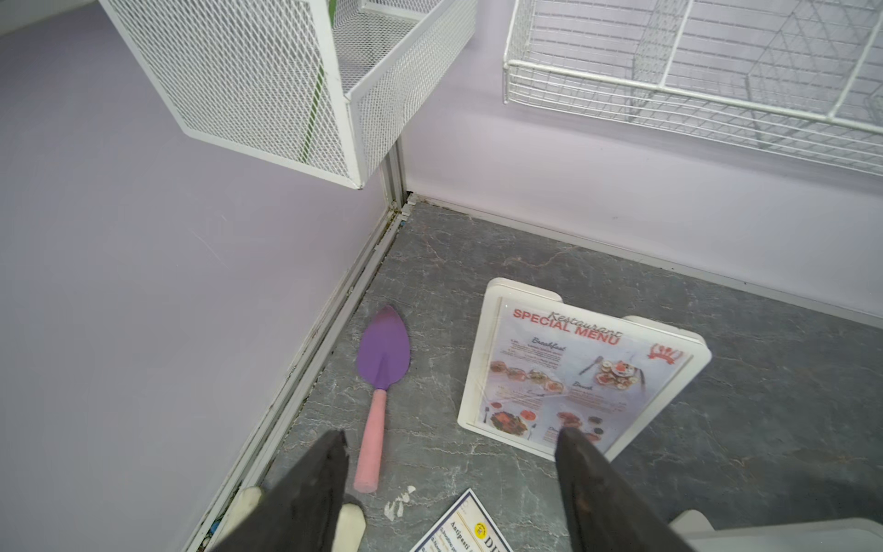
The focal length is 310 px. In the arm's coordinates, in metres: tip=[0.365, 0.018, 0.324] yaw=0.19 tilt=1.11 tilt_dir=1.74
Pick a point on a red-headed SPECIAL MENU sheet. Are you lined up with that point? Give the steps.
Red-headed SPECIAL MENU sheet: at (568, 376)
Where the gripper would land if it went straight down: (437, 500)
Gap right in the image ≈ 0.116 m
Gap up in the image ≈ 0.080 m
Image right, in the arm's axes = (cos(yaw), sin(yaw)) = (cos(0.19), sin(0.19)) = (0.982, 0.189)
Image up, in the arm's axes = (-sin(yaw), cos(yaw)) = (-0.189, 0.982)
Move = gap right × image right + gap up × image up = 0.116 × (0.982, 0.189) + 0.080 × (-0.189, 0.982) = (0.099, 0.100) m
New position = tip + move = (0.365, 0.018) + (0.099, 0.100) = (0.464, 0.118) m
Length of the move = √(0.099² + 0.100²) = 0.141 m
Lined up (within 0.02 m)? 0.141 ≥ 0.02, so no
